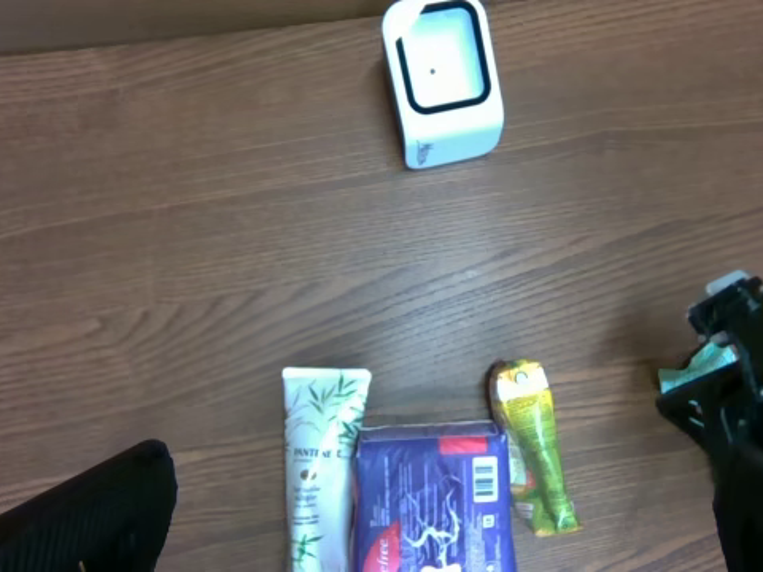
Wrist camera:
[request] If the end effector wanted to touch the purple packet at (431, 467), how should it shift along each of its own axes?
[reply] Left: 0.1 in / down: 8.8 in / forward: 8.7 in.
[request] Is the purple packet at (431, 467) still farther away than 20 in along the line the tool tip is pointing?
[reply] No.
